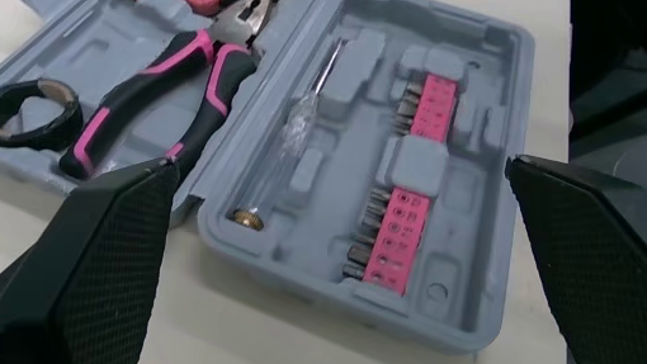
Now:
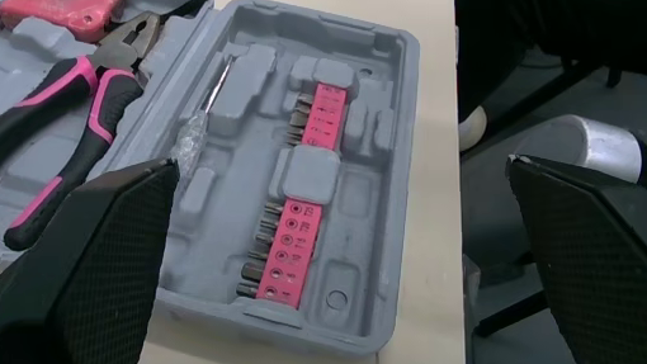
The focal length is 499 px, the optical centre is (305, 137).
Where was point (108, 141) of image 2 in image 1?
[224, 114]
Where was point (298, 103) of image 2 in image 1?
[407, 92]
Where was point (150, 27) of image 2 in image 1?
[263, 4]
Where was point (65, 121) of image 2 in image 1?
[183, 91]
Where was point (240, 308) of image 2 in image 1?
[348, 289]
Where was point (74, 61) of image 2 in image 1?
[194, 34]
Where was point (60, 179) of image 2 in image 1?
[181, 145]
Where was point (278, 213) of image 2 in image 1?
[385, 201]
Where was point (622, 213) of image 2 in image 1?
on the gripper
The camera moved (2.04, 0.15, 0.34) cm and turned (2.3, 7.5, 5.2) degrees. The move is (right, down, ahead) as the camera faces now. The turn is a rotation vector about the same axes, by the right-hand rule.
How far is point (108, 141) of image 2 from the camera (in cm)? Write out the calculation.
In image 1: (224, 114)
Lens distortion: small
With the camera's turn undone = (224, 114) rotated by (-2.3, -7.5, -5.2) degrees = (154, 144)
Parallax in x = 154 - 108 = 46 px
Pixels from centre = 154 - 305 = -151 px
Depth = (focal length × move right - pixels from centre × move ahead) / parallax = (499 × 2.04 - (-151) × 0.34) / 46 = (1017.96 - (-51.34)) / 46 = 1069.3 / 46 = 23.2 cm
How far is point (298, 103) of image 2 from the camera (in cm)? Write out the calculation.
In image 1: (407, 92)
Lens distortion: small
With the camera's turn undone = (407, 92) rotated by (-2.3, -7.5, -5.2) degrees = (337, 107)
Parallax in x = 337 - 298 = 39 px
Pixels from centre = 337 - 305 = 32 px
Depth = (focal length × move right - pixels from centre × move ahead) / parallax = (499 × 2.04 - 32 × 0.34) / 39 = (1017.96 - 10.88) / 39 = 1007.08 / 39 = 25.8 cm
